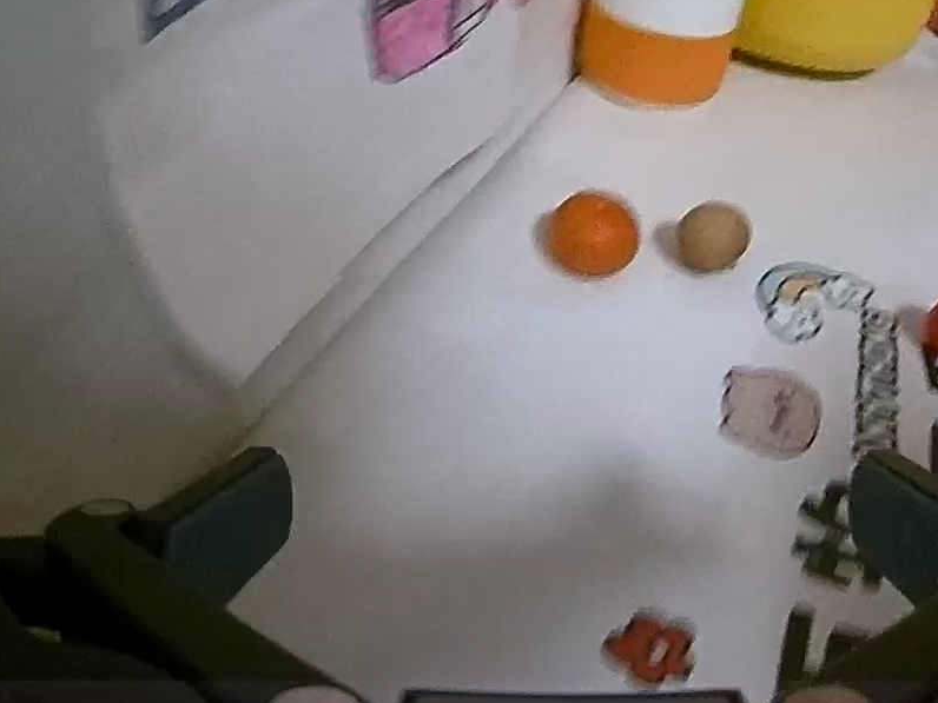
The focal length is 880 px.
1. Wider than 0.06 m? I mean the orange fruit at (592, 227).
a. Yes b. No
b.
2. Depth estimate for the yellow bowl, please.
a. 0.46 m b. 0.28 m c. 0.75 m d. 0.17 m
a.
